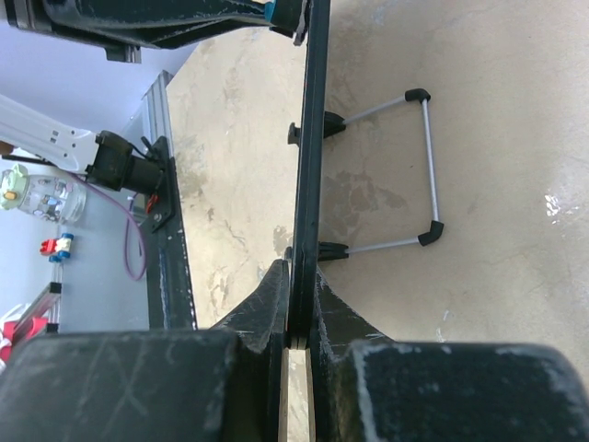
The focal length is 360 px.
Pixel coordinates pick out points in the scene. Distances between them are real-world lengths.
> Quick check: how far is the spot at (127, 168) from the spot at (522, 121)?
around 57.2cm
> Which is closer: the spot at (127, 168), the spot at (507, 96)?
the spot at (507, 96)
> Could you estimate how far the spot at (60, 42) is from the camera?
around 70.9cm
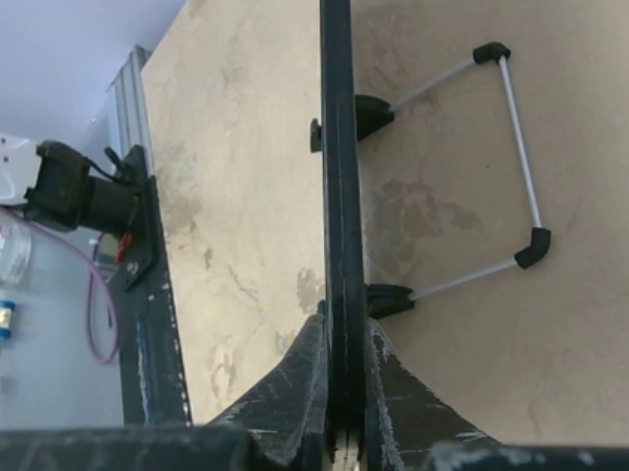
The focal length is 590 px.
> Quick check: how far is the spot at (144, 23) from the spot at (281, 340)?
around 59.5cm
> Which is closer: the spot at (213, 388), the spot at (3, 253)?
the spot at (213, 388)
> Could you estimate how far the spot at (286, 118) is from the camera?
around 55.5cm
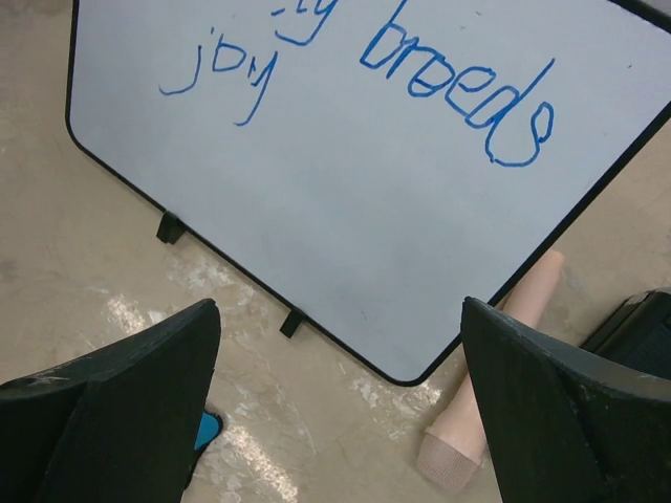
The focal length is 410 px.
> Quick check: how far is the spot at (502, 279) from the spot at (271, 268)?
around 19.1cm
> Which is closer: the spot at (537, 465), the spot at (608, 132)?
the spot at (537, 465)
> Could you estimate how far the spot at (502, 279) is from the camera?
around 27.9cm
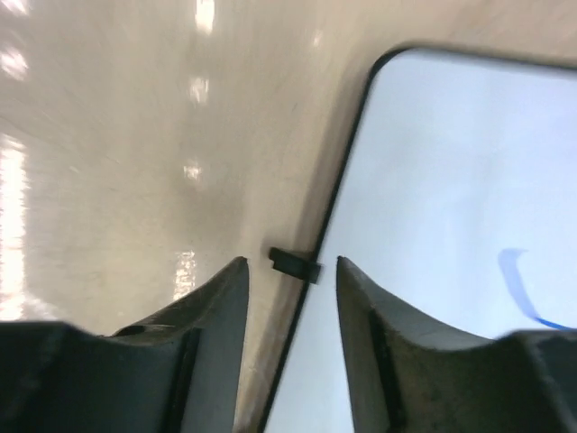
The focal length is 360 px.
> Quick check: how far is the spot at (251, 131) from the spot at (9, 188)?
around 13.0cm
> Which is closer: the spot at (233, 350), the spot at (361, 83)?
the spot at (233, 350)
> Could you estimate how far the spot at (9, 188) is from the camera?
around 17.5cm
